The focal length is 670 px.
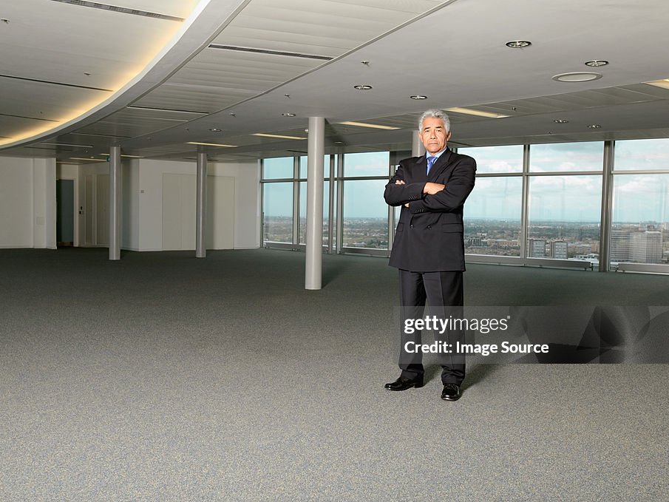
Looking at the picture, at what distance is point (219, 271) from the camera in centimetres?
1484

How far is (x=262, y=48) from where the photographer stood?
7.16 m

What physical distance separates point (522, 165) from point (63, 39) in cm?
1369

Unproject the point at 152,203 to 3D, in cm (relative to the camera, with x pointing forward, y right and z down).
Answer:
(2260, -615, -160)

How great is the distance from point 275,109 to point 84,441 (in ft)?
28.4

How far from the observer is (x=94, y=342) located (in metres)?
6.54

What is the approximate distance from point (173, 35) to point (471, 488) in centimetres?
629

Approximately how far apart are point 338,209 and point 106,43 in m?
15.4

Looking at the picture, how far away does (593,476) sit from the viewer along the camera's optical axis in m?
3.33

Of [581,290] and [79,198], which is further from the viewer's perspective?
[79,198]

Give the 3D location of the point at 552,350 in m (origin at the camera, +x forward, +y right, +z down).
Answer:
(6.60, 2.12, 0.96)

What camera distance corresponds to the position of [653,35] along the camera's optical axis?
6587 mm

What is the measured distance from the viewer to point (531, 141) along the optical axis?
16.6 metres

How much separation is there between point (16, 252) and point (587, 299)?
1704 centimetres

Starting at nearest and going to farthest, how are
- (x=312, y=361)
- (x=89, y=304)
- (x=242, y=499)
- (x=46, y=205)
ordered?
1. (x=242, y=499)
2. (x=312, y=361)
3. (x=89, y=304)
4. (x=46, y=205)

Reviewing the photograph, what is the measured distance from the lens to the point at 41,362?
5.61 metres

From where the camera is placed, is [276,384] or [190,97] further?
[190,97]

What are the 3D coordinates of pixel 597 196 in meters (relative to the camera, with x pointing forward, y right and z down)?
(17.17, 6.66, -1.38)

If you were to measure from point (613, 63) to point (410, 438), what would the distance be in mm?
5864

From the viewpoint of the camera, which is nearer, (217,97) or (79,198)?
(217,97)

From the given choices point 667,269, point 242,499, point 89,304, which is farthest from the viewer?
point 667,269

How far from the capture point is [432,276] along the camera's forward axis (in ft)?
14.8

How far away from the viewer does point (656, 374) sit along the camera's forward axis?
223 inches
